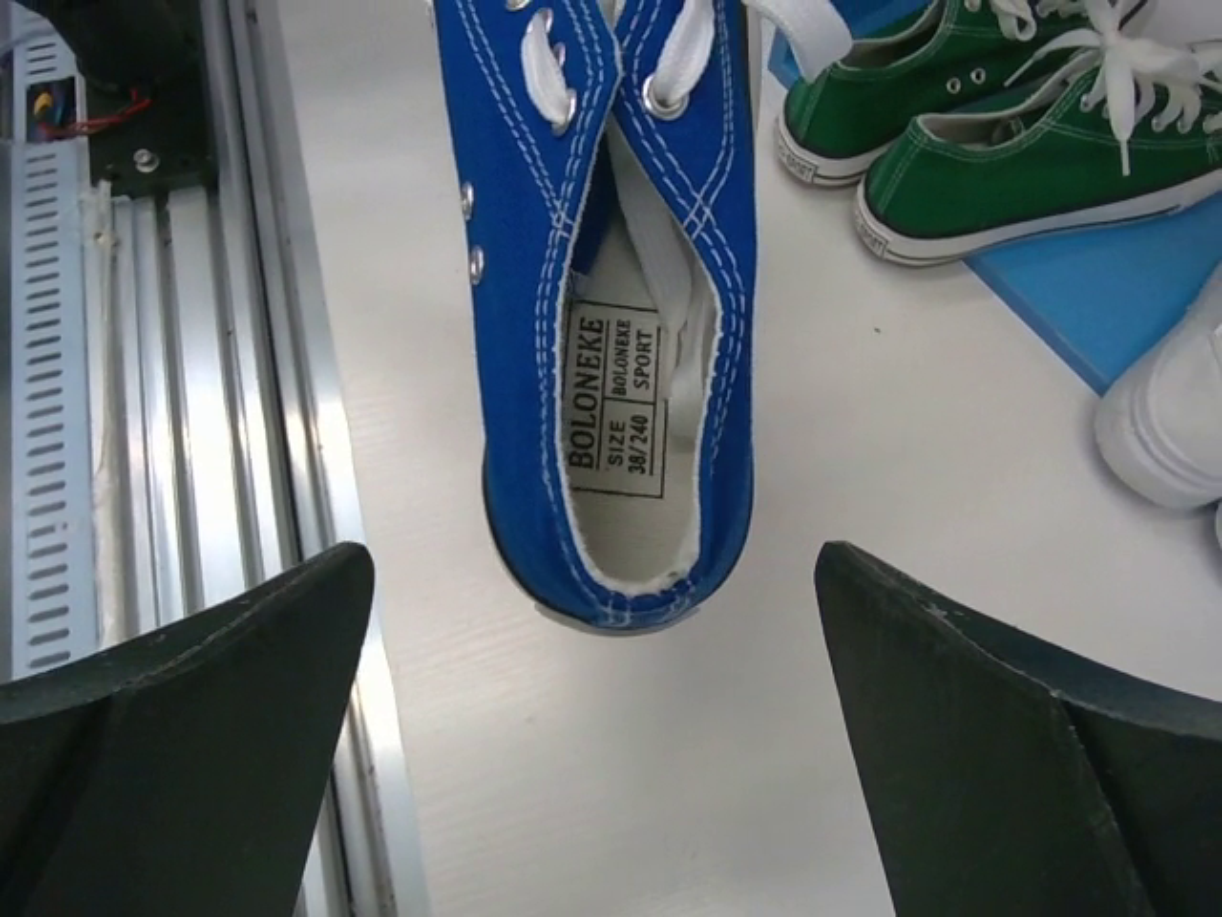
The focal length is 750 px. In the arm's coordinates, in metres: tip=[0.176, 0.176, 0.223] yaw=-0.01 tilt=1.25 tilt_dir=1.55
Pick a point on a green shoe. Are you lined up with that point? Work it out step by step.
Green shoe: at (951, 56)
Where the gripper would land if lowered straight down: (581, 679)
Offset right in the image: about 0.191 m
Offset up in the image: about 0.312 m
Image right, in the arm's axes = (cos(yaw), sin(yaw)) = (cos(-0.01), sin(-0.01)) = (1.000, -0.010)
Image up, in the arm's axes = (-sin(yaw), cos(yaw)) = (0.010, 1.000)
Move = offset right * image right + offset up * image up = 0.191 * (1.000, -0.010) + 0.312 * (0.010, 1.000) = (0.194, 0.310) m
Goal = tip + move = (0.176, 0.176) + (0.194, 0.310) = (0.370, 0.486) m
Distance to move = sqrt(0.194^2 + 0.310^2) = 0.366 m
Lined up (within 0.02 m)? 0.366 >= 0.02, so no
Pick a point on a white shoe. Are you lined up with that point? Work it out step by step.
White shoe: at (1159, 415)
Where the gripper would land if lowered straight down: (581, 679)
Offset right in the image: about 0.267 m
Offset up in the image: about 0.114 m
Image right, in the arm's axes = (cos(yaw), sin(yaw)) = (cos(-0.01), sin(-0.01)) = (1.000, -0.010)
Image up, in the arm's axes = (-sin(yaw), cos(yaw)) = (0.010, 1.000)
Move = offset right * image right + offset up * image up = 0.267 * (1.000, -0.010) + 0.114 * (0.010, 1.000) = (0.268, 0.111) m
Goal = tip + move = (0.176, 0.176) + (0.268, 0.111) = (0.444, 0.287) m
Distance to move = sqrt(0.268^2 + 0.111^2) = 0.290 m
Lined up (within 0.02 m)? 0.290 >= 0.02, so no
